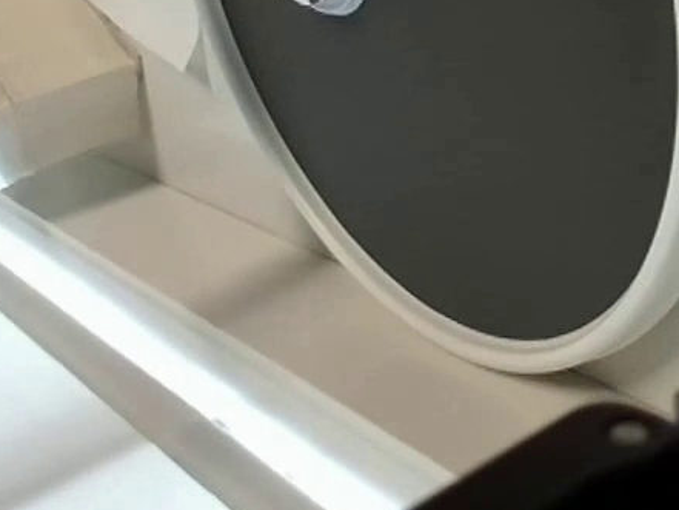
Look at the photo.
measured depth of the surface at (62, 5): 1118 millimeters
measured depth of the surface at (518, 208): 591 millimeters
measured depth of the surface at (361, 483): 680 millimeters
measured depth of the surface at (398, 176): 690 millimeters
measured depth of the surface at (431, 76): 614 millimeters
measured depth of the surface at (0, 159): 1067 millimeters
